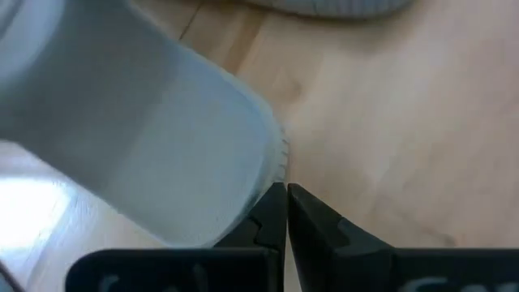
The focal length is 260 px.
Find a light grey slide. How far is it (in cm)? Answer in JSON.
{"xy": [134, 116], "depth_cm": 14.8}
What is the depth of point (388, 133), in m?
0.114
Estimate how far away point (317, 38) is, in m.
0.132
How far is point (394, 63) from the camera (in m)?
0.120
